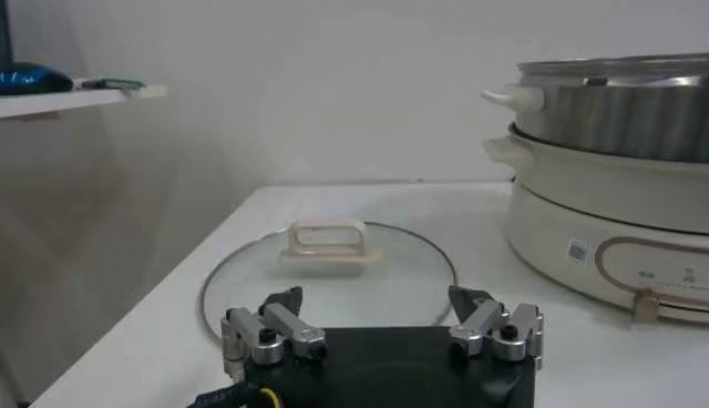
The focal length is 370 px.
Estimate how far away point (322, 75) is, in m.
0.681
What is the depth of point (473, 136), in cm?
69.6
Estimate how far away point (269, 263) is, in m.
0.458
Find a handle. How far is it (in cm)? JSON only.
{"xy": [521, 98], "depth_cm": 36.3}
